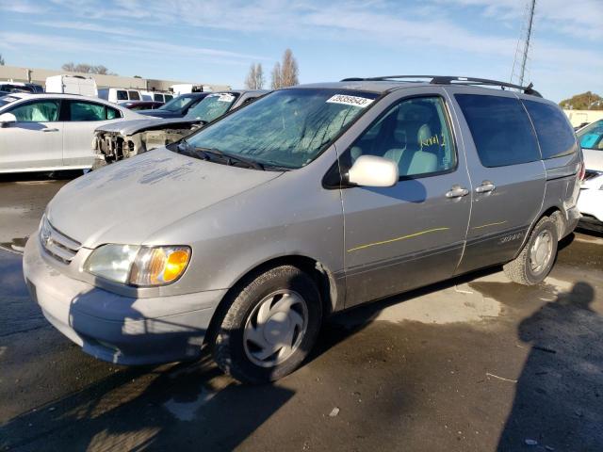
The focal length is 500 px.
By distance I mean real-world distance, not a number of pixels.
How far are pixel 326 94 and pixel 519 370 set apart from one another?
2317mm

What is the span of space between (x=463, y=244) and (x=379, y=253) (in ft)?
2.95

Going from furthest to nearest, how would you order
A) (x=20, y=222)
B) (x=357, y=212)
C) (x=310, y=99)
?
1. (x=20, y=222)
2. (x=310, y=99)
3. (x=357, y=212)

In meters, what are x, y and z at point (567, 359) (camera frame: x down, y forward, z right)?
(0.94, 3.48, 1.87)

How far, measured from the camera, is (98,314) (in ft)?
7.93

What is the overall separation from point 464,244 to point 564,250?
3.28 meters

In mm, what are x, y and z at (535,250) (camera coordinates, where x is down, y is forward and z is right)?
(238, 4738, 2235)

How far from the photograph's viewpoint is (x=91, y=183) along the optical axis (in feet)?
10.5

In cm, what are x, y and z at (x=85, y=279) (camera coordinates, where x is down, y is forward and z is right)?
(27, 252, -110)

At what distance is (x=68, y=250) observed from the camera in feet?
8.76

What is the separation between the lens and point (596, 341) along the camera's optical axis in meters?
3.79

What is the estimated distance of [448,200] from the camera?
3.49 metres

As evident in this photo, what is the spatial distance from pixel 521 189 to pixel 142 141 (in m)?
4.86

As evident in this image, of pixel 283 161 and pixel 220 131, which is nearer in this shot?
pixel 283 161

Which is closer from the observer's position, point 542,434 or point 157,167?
point 542,434

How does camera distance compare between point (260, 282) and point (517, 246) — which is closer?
point (260, 282)

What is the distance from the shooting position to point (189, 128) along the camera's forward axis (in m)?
7.45

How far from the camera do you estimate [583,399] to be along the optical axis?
118 inches

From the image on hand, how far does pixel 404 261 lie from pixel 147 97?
30211 mm

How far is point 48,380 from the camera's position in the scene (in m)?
2.83

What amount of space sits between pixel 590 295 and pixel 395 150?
2.77 meters

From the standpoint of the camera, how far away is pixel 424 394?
116 inches

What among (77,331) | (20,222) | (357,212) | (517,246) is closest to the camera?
(77,331)
